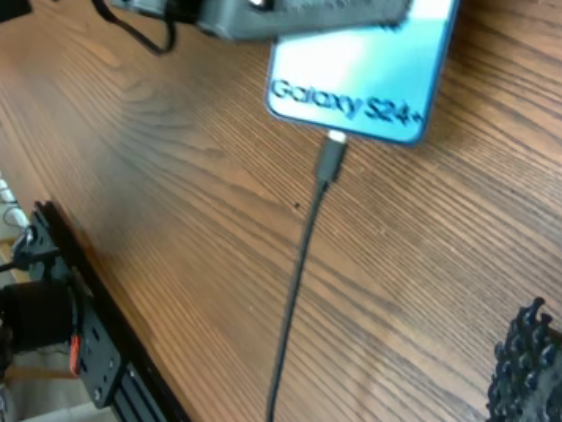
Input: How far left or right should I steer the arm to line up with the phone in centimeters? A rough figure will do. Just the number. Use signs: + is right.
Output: 4
